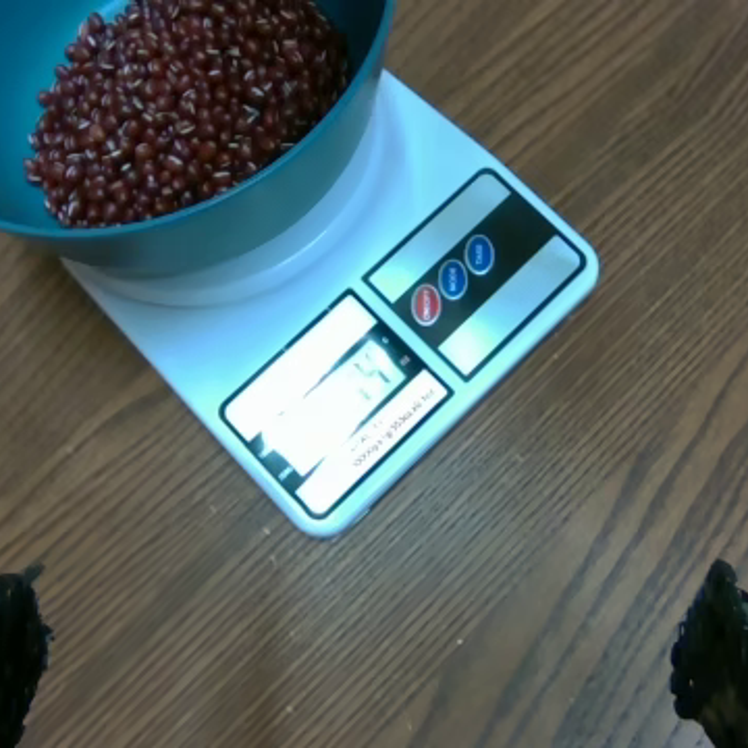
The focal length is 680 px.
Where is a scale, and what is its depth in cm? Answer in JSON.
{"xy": [333, 343], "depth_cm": 25.0}
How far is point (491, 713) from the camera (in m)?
0.227
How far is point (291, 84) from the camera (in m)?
0.241
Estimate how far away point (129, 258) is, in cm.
19.9
